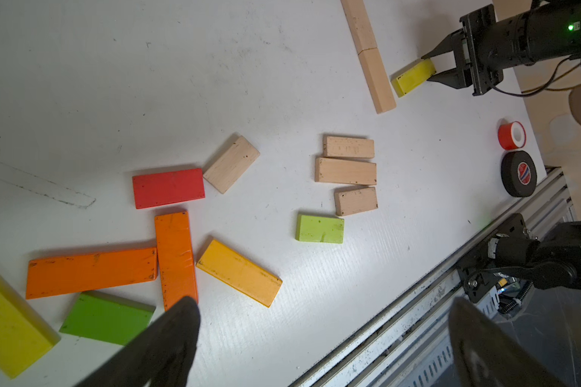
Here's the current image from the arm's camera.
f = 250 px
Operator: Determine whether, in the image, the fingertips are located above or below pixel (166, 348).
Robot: Above
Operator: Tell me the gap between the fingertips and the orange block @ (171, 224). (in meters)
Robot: 0.212 meters
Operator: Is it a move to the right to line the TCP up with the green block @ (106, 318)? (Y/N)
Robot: N
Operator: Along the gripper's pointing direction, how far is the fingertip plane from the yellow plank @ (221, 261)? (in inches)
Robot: 5.1 inches
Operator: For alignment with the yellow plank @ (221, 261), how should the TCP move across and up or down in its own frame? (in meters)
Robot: Left by 0.106 meters, down by 0.110 meters
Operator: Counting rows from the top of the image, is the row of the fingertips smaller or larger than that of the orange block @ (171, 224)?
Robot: Larger
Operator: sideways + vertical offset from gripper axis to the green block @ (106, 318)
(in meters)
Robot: Left by 0.190 meters, down by 0.120 meters
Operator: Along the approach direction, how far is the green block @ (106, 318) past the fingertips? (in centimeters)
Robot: 7.8 centimeters
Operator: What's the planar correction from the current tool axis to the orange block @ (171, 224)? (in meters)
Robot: Left by 0.149 meters, down by 0.069 meters
